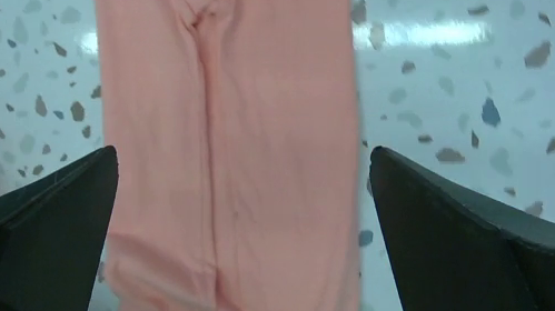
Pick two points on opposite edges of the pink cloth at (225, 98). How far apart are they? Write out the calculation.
Real span ≈ 22.3 cm
Endpoints: (104, 100), (355, 97)
Apparent span = √((355 − 104)² + (100 − 97)²) = 251 px
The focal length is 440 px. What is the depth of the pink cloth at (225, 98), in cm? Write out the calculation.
Distance = focal length × real span / apparent span = 440 × 22.3 / 251 = 39.1 cm
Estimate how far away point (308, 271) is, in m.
0.370
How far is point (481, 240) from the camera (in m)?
0.080
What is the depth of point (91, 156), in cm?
13.2
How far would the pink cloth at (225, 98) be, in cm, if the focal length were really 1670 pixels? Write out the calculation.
Distance = focal length × real span / apparent span = 1670 × 22.3 / 251 = 148.4 cm
